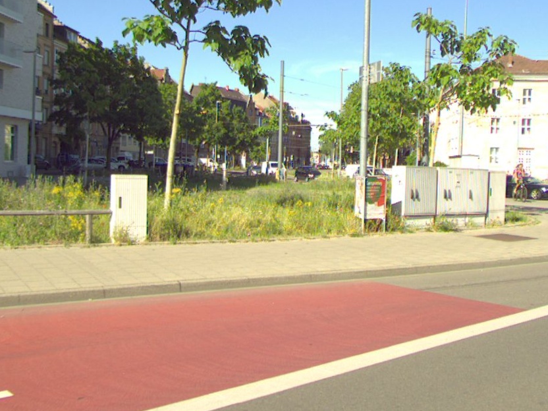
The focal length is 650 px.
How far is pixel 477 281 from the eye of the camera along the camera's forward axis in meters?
9.31

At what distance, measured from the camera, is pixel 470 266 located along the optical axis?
1078 centimetres

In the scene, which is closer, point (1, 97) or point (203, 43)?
point (203, 43)

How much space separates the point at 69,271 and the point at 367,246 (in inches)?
209

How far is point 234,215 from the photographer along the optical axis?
13.2 m

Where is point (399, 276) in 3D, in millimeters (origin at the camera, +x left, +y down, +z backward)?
(-1791, 972, -9640)

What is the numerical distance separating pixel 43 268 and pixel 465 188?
35.4 ft

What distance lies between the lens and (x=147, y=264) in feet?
29.9

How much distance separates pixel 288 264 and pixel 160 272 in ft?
6.55

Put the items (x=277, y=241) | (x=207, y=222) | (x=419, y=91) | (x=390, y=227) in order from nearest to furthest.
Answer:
1. (x=277, y=241)
2. (x=207, y=222)
3. (x=390, y=227)
4. (x=419, y=91)

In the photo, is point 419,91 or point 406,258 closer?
point 406,258

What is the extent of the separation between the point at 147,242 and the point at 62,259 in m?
1.97

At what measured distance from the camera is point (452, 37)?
20.0 meters

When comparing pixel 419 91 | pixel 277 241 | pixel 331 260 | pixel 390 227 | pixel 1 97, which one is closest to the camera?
pixel 331 260

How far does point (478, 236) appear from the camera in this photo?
539 inches

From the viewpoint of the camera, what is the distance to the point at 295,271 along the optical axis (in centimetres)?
924

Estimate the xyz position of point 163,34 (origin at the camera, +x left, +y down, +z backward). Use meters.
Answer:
(2.42, -3.60, -13.99)

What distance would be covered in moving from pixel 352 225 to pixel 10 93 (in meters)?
32.5

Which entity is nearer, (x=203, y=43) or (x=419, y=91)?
(x=203, y=43)

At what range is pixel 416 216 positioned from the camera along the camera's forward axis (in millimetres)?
15048

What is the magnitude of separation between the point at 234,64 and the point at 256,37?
89 centimetres

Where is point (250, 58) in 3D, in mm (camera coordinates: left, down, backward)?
(501, -2950, -13521)

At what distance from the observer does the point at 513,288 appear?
28.9 ft
